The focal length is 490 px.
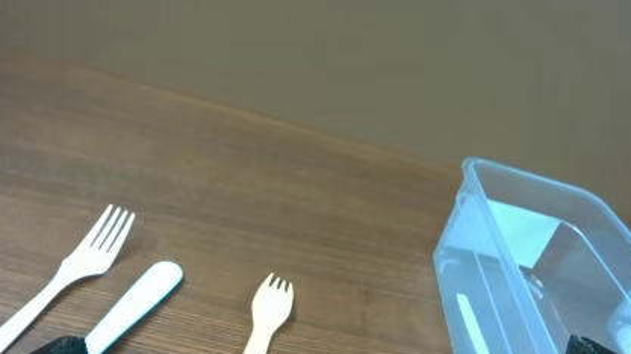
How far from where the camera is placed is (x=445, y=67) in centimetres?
58.6

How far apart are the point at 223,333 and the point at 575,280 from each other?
0.315 meters

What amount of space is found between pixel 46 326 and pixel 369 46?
1.440 feet

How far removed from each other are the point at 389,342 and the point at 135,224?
21.0 centimetres

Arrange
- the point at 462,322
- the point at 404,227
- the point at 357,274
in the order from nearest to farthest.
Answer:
the point at 462,322
the point at 357,274
the point at 404,227

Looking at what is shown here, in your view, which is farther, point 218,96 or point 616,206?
point 616,206

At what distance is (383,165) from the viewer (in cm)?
59.4

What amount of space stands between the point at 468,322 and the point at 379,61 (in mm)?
340

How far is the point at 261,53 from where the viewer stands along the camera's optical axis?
23.14 inches

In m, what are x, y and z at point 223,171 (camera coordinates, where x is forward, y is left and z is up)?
(0.481, 0.089, 0.005)

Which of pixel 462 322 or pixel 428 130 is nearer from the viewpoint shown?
pixel 462 322

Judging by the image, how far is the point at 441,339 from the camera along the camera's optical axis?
0.362 meters

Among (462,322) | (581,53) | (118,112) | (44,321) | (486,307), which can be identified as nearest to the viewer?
(44,321)

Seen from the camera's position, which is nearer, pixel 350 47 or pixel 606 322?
pixel 606 322

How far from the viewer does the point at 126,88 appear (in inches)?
22.78

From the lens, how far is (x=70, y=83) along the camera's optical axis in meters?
0.550

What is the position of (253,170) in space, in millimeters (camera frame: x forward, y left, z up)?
(498, 62, 7)

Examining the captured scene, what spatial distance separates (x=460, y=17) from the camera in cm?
55.7

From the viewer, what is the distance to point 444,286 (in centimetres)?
40.7

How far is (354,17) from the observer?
22.16 inches

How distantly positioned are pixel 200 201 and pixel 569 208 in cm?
32.3

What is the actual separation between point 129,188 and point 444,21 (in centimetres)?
38.5

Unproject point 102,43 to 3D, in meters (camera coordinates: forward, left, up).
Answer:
(0.589, 0.252, 0.158)
